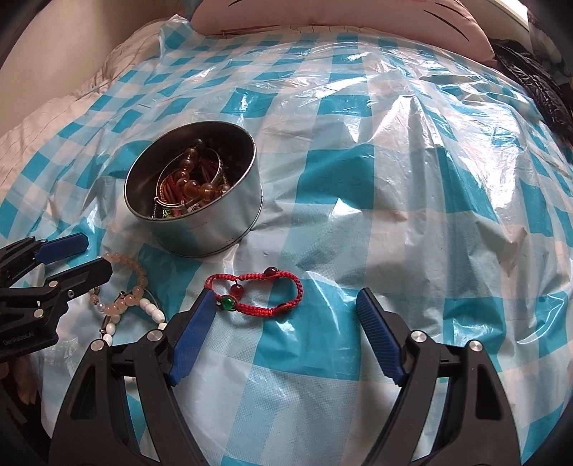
The 3D distance between the spot at pixel (407, 239) and the spot at pixel (130, 80) comes to 63.8 cm.
The 3D distance between the spot at pixel (139, 265) and the spot at pixel (319, 356) comes to 13.9 cm.
The 3D distance between the spot at pixel (254, 85) and the spot at pixel (311, 409) comes to 33.7 cm.
Depth-wise, of the spot at pixel (254, 85) and the spot at pixel (311, 409), the nearer is the spot at pixel (311, 409).
The distance from the camera to the spot at pixel (407, 239) is 12.3 cm.
